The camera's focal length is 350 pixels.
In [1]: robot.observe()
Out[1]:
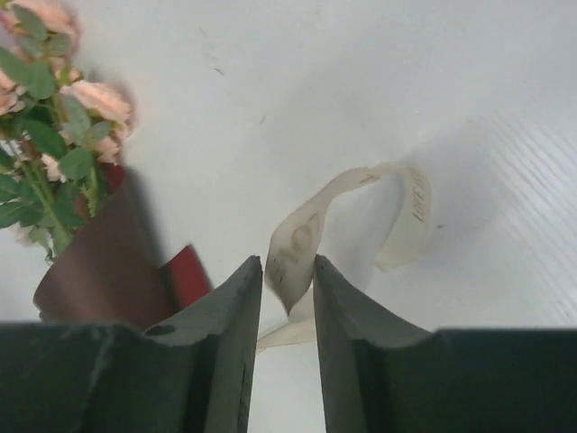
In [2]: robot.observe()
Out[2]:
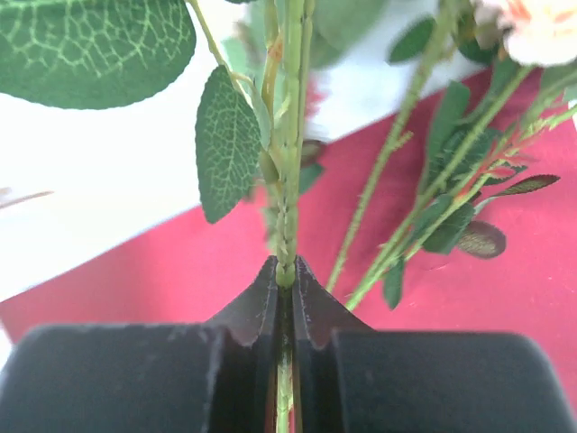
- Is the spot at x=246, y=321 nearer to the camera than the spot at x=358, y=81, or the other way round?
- the spot at x=246, y=321
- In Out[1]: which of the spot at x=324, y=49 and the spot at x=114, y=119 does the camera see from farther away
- the spot at x=114, y=119
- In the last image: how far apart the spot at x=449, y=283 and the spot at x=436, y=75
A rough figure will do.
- 5 inches
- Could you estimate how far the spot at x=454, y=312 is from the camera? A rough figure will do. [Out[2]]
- 9 inches
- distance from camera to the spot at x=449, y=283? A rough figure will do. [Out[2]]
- 9 inches
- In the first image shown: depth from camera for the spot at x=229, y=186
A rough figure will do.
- 13 inches
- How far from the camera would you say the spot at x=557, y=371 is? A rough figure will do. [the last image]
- 9 inches
